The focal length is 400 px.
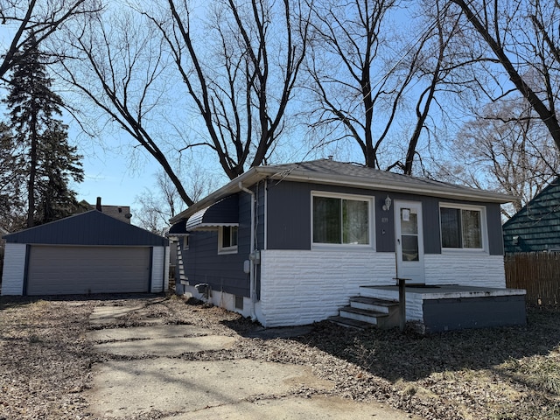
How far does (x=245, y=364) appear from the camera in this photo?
205 inches

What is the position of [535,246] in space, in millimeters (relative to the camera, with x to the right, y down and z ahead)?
(9251, 1317, 14469)

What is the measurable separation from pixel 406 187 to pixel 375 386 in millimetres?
5496

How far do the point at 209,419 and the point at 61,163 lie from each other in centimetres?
2825

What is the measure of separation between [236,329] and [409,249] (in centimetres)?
438

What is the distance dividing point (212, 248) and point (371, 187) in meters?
5.04

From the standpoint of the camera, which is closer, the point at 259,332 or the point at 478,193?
the point at 259,332

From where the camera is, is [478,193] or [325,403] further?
[478,193]

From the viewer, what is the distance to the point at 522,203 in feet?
87.7

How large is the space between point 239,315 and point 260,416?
223 inches

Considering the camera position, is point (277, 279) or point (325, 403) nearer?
point (325, 403)

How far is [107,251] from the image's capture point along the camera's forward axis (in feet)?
56.9

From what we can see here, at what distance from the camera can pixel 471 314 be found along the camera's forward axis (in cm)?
722

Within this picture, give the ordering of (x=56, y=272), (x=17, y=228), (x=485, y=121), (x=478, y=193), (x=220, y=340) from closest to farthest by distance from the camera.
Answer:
1. (x=220, y=340)
2. (x=478, y=193)
3. (x=485, y=121)
4. (x=56, y=272)
5. (x=17, y=228)

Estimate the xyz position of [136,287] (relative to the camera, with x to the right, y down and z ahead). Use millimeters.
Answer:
(-6399, 3443, 17734)

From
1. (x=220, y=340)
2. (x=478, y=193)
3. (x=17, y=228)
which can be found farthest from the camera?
(x=17, y=228)

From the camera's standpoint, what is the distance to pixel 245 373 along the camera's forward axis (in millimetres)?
4793

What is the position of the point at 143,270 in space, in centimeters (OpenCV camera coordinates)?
(-614, 274, 1800)

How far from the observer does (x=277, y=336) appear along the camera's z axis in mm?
6852

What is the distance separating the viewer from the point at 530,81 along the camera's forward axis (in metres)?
10.6

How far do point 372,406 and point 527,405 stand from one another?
138 centimetres

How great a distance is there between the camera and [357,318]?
295 inches

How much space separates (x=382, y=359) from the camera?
5.20 meters
